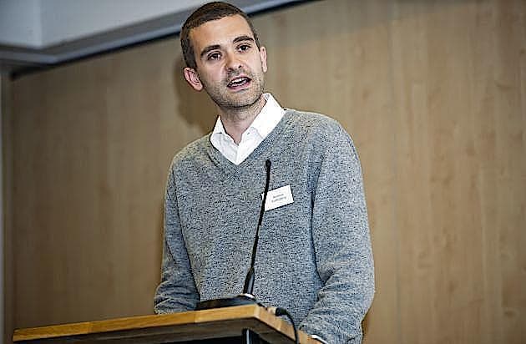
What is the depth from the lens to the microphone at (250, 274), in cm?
359.2
